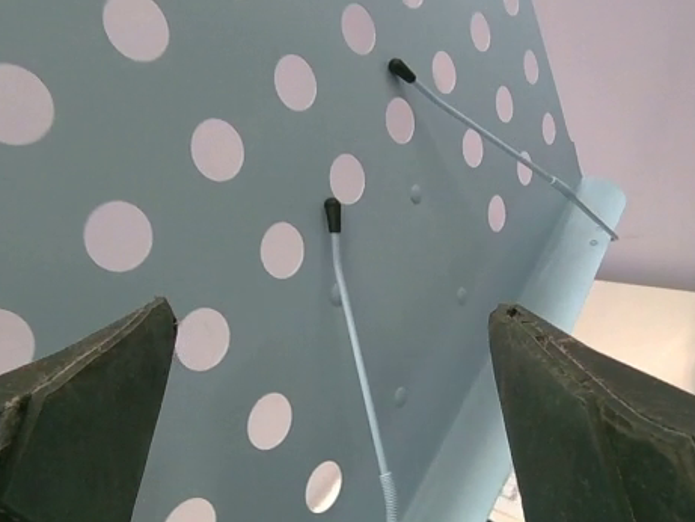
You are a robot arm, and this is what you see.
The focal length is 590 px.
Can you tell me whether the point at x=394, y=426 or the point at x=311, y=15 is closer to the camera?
the point at x=311, y=15
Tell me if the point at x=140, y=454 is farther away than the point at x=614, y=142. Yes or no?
no
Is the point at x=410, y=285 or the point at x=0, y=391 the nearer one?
the point at x=0, y=391
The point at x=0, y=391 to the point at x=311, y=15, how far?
6.8 in
